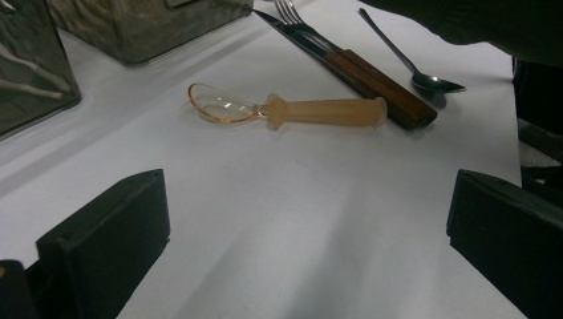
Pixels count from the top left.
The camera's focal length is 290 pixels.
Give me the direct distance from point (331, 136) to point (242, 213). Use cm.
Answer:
8.2
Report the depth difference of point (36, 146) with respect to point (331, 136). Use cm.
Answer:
-4.5
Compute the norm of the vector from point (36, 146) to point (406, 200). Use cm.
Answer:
20.0
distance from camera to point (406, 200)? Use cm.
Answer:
16.5
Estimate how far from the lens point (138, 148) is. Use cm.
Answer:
15.6
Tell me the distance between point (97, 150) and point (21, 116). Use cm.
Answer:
4.2
